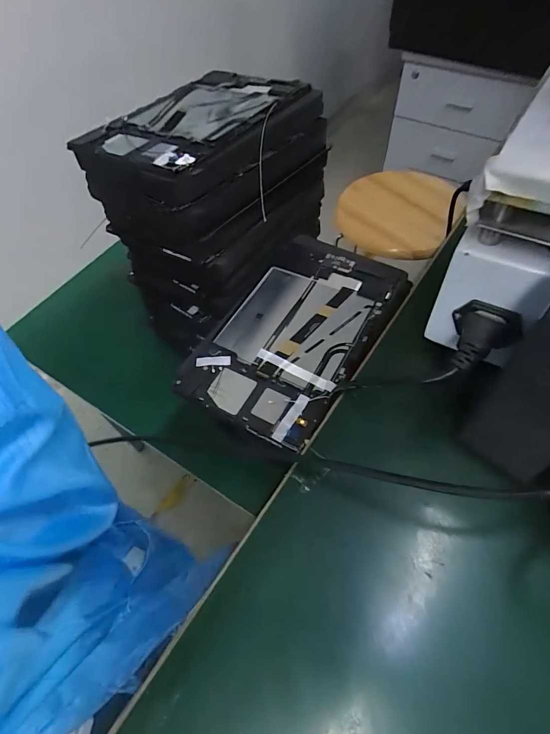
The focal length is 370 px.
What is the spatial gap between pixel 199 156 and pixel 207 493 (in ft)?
2.71

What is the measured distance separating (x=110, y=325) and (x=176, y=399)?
0.614 ft

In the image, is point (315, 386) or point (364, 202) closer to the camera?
point (315, 386)

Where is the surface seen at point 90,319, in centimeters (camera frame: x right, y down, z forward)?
(-34.1, -8.8, 68.2)

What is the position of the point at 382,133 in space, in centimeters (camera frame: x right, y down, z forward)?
(47.0, -102.7, 161.8)

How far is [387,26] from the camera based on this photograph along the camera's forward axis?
114.7 cm

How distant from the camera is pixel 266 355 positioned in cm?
38.2

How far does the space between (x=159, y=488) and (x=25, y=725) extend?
726 millimetres

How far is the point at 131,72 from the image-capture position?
1065 millimetres

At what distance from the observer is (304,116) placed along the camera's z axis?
411 millimetres

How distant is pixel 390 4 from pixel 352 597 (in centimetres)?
143.2

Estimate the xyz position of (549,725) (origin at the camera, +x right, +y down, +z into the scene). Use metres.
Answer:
(0.315, 0.411, 0.423)

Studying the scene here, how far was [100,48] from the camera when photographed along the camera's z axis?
1.02 m

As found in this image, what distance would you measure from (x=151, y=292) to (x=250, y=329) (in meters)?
0.16

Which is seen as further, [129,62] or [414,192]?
[129,62]

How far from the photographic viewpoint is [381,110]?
5.312 ft

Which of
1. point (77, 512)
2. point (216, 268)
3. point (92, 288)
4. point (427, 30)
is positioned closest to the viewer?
point (77, 512)

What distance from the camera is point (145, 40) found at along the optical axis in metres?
0.96

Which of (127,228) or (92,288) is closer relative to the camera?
(127,228)

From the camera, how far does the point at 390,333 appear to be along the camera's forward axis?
12.52 inches

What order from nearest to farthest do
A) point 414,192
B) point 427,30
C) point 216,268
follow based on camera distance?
point 216,268, point 414,192, point 427,30

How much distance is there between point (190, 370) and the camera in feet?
1.25

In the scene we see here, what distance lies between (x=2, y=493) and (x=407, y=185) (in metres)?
0.88
